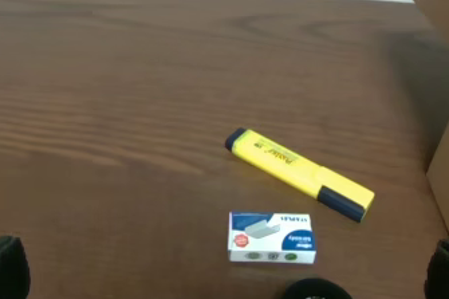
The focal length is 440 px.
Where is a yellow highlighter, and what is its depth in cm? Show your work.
Location: (318, 181)
Edge pixels: (229, 137), (368, 208)
Apparent size = √((368 - 229)² + (208 - 137)²) = 156 px
Actual size ≈ 11.4 cm
Depth = focal length · actual size / apparent size = 440 · 11.4 / 156 = 32.2 cm
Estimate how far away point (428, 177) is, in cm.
33.1
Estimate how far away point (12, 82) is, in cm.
41.6
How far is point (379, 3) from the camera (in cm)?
58.9
